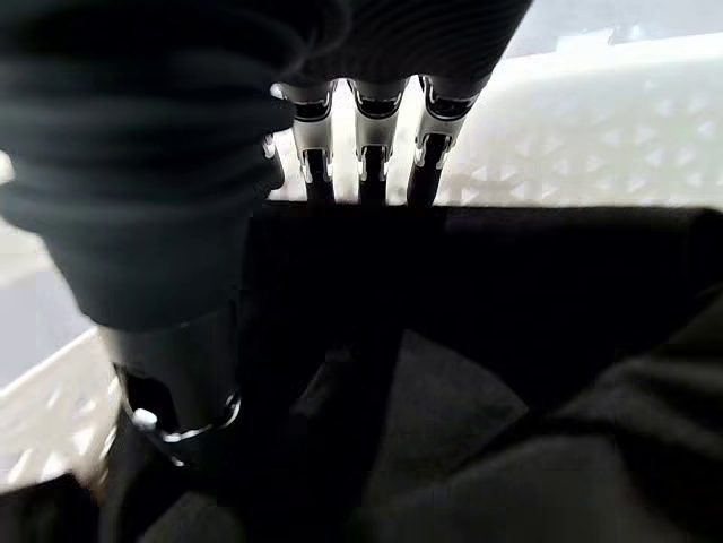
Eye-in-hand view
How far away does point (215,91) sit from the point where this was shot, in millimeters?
About 41mm.
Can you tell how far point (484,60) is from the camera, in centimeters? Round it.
About 6cm.
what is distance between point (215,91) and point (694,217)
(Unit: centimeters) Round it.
About 12cm.
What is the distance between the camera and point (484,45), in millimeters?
About 60mm.
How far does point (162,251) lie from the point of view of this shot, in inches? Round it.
About 2in.
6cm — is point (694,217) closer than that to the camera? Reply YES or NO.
NO.
